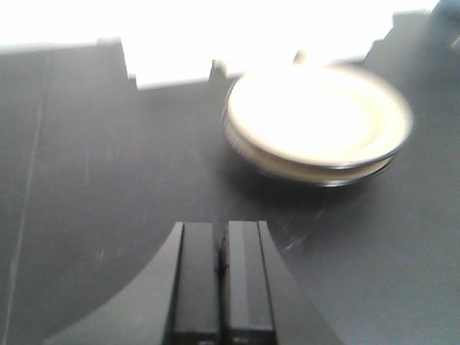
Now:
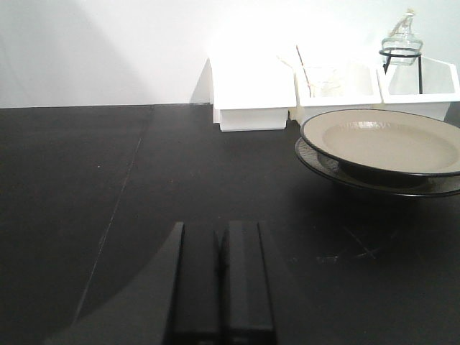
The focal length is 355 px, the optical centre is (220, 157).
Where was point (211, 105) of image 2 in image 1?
[122, 50]
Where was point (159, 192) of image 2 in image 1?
[74, 188]
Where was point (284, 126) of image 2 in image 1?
[208, 78]
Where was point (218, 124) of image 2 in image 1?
[133, 80]
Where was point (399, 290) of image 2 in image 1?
[326, 283]
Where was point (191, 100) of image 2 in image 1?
[98, 43]
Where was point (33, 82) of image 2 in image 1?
out of view
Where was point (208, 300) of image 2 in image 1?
on the gripper
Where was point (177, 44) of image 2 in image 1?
out of view
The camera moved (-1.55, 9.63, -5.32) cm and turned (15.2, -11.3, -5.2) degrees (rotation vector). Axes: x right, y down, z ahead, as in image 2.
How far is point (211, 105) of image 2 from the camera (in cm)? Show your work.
Same point in image 1: (122, 50)
Lens distortion: small
With the camera's turn undone = (122, 50) rotated by (-15.2, 11.3, 5.2) degrees = (202, 144)
Shift in y = 144 − 105 = 39 px
Pixels from centre = 144 − 157 = -13 px
Depth = (focal length × move down − pixels from centre × move ahead) / shift = (355 × 9.63 − (-13) × (-5.32)) / 39 = (3418.65 − 69.16) / 39 = 3349.49 / 39 = 85.9 cm
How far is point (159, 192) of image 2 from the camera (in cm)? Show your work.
Same point in image 1: (74, 188)
Lens distortion: small
With the camera's turn undone = (74, 188) rotated by (-15.2, 11.3, 5.2) degrees = (139, 272)
Shift in y = 272 − 192 = 80 px
Pixels from centre = 272 − 157 = 115 px
Depth = (focal length × move down − pixels from centre × move ahead) / shift = (355 × 9.63 − 115 × (-5.32)) / 80 = (3418.65 − (-611.8)) / 80 = 4030.45 / 80 = 50.4 cm
